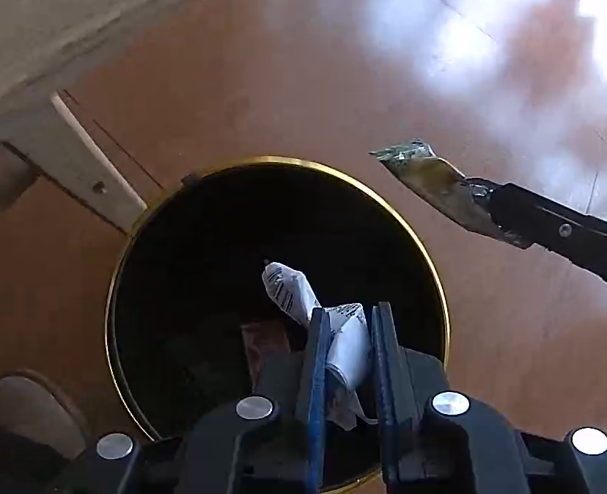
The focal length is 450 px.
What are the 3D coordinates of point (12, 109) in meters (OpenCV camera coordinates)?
(-0.079, -0.034, 0.098)

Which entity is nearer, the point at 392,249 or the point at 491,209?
the point at 491,209

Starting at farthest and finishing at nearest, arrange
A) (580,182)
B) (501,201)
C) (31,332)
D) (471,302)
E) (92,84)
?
1. (580,182)
2. (471,302)
3. (92,84)
4. (31,332)
5. (501,201)

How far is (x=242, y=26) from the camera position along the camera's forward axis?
721 mm

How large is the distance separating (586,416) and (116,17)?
0.89 m

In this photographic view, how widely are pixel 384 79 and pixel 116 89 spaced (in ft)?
1.53

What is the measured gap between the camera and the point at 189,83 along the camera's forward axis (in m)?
0.65

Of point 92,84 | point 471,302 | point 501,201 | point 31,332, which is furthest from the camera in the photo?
point 471,302

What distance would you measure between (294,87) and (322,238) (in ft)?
1.39

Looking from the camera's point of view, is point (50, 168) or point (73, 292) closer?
point (50, 168)

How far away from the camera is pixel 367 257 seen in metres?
0.36

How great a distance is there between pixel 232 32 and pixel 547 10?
106.9 centimetres

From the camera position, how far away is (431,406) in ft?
0.26

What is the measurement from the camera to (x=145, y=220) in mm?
300

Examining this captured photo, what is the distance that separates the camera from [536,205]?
157 millimetres

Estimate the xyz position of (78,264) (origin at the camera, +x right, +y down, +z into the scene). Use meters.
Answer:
(-0.279, 0.026, 0.510)

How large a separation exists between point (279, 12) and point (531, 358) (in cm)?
76.7

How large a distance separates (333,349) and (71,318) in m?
0.48

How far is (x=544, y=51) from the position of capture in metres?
1.02

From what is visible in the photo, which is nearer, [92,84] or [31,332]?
[31,332]

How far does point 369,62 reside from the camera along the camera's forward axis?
0.78 m

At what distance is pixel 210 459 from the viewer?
6.9 centimetres

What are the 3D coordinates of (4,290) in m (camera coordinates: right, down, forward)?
(-0.373, 0.062, 0.471)
